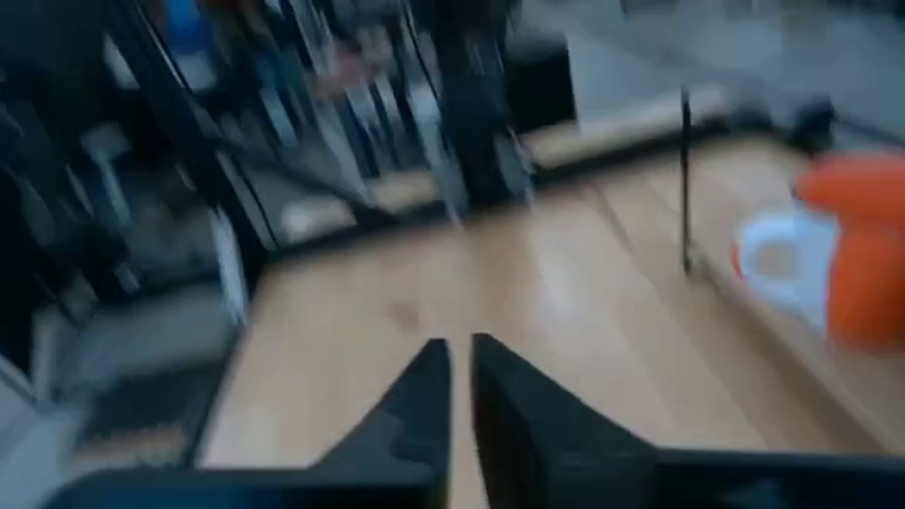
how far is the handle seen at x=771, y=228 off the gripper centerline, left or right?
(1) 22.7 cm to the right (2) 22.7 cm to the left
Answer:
(1) 22.7 cm to the right
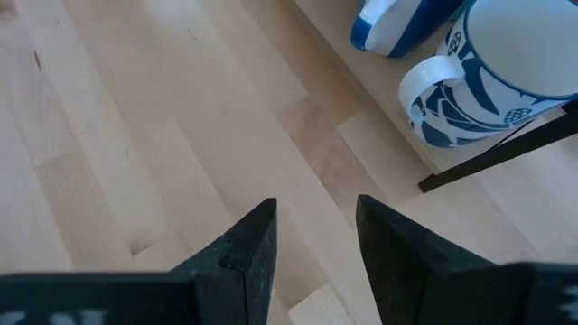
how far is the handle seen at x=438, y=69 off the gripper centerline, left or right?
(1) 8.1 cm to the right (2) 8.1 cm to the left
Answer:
(1) 8.1 cm to the right
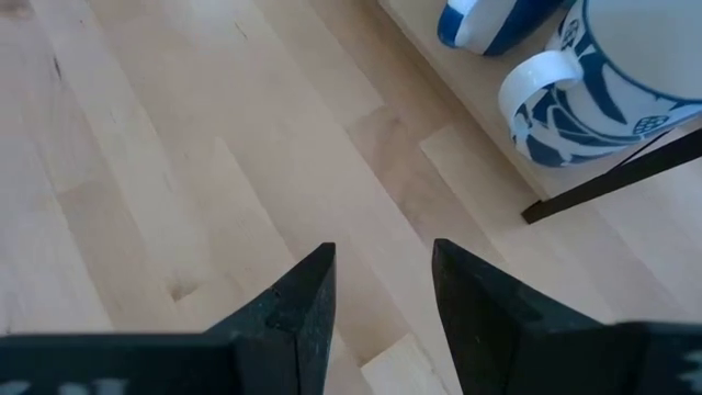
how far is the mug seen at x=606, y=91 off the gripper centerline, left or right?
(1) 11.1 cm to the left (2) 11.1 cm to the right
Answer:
(2) 11.1 cm to the right
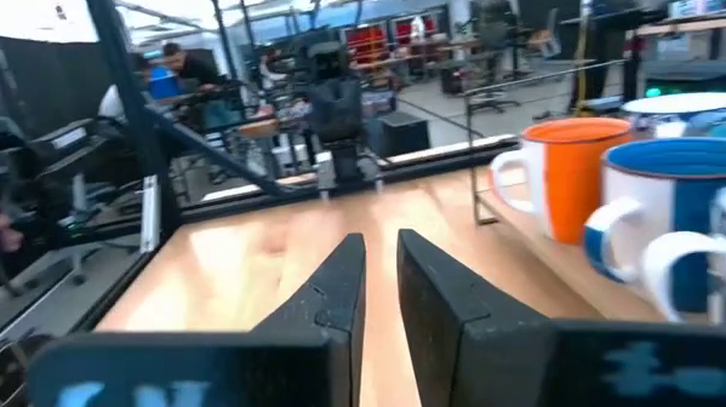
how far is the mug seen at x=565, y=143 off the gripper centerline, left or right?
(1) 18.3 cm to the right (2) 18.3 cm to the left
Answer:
(1) 18.3 cm to the right
